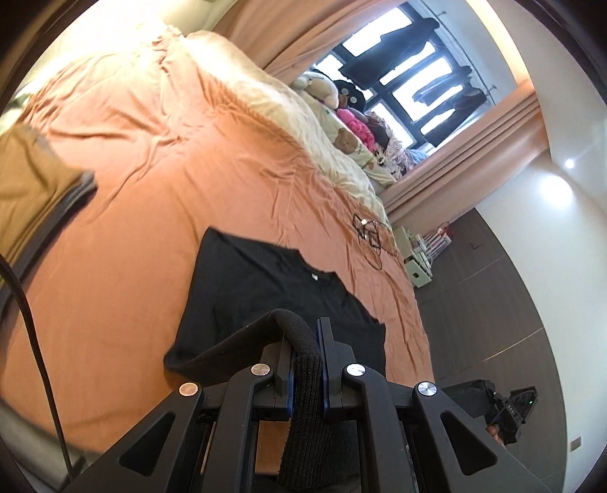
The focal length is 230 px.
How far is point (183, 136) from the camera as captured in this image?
20.84 inches

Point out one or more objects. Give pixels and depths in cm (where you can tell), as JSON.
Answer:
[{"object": "orange bedspread", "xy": [151, 182], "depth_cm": 39.2}, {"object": "tan garment", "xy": [27, 178]}, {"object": "black T-shirt", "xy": [273, 296], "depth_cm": 47.7}]

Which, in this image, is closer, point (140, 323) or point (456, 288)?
point (140, 323)

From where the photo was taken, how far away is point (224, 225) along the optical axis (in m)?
0.49

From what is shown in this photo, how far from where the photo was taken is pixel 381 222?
1201mm

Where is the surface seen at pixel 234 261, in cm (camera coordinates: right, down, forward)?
(-13.9, -0.1, 45.1)

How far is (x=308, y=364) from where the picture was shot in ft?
0.28

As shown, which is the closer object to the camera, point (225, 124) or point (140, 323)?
point (140, 323)

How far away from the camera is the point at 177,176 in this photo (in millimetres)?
454

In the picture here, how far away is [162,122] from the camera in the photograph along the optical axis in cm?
46.9

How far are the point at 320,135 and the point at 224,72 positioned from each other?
2.130ft

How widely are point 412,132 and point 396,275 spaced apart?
194.6 cm

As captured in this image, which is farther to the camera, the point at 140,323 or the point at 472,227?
the point at 472,227

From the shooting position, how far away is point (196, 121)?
0.61m

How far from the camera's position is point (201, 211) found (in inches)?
18.00

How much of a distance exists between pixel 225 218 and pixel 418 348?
0.89m

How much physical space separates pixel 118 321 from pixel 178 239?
0.634 ft

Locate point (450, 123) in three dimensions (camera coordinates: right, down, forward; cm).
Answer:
(135.4, -128.3, 157.7)
